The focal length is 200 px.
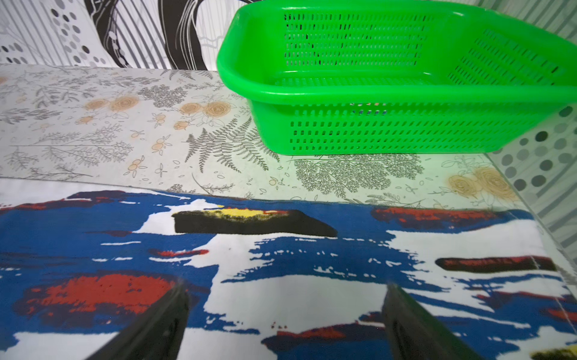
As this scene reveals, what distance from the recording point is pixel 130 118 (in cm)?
29.5

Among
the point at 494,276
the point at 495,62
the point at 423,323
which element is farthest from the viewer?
the point at 495,62

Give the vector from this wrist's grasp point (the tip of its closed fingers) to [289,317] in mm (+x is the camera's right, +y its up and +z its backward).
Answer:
(2, -44, -53)

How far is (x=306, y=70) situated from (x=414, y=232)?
0.299m

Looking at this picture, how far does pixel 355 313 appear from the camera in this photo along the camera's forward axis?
0.150 m

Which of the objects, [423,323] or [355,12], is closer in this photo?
[423,323]

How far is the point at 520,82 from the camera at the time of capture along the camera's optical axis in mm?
248

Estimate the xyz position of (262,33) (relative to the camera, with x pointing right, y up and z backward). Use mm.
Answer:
(-36, 212, -313)

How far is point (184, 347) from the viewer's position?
5.37 inches

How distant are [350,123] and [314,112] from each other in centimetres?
4.1

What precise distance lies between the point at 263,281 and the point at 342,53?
0.359 metres

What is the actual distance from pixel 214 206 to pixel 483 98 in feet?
0.821

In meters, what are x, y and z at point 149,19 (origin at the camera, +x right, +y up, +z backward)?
(-0.248, 0.274, -0.369)

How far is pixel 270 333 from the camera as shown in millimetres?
142

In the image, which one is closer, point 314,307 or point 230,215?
point 314,307

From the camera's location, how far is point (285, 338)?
5.50 inches

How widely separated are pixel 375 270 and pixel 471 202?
13.7 centimetres

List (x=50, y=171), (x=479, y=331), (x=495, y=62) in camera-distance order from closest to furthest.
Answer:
1. (x=479, y=331)
2. (x=50, y=171)
3. (x=495, y=62)

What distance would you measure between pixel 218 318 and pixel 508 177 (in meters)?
0.415

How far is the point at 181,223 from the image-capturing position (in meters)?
0.192

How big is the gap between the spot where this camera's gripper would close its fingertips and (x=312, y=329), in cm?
7.0

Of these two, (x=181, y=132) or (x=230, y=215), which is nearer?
(x=230, y=215)

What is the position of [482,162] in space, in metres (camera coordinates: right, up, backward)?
(0.241, 0.020, -0.248)

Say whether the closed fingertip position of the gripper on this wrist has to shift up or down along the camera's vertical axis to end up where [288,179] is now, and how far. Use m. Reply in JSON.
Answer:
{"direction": "up", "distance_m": 0.051}

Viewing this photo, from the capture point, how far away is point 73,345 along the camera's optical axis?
13.6cm

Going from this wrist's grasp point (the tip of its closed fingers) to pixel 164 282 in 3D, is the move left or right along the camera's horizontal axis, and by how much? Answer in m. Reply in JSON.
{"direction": "left", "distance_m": 0.097}

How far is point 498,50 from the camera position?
0.274 metres
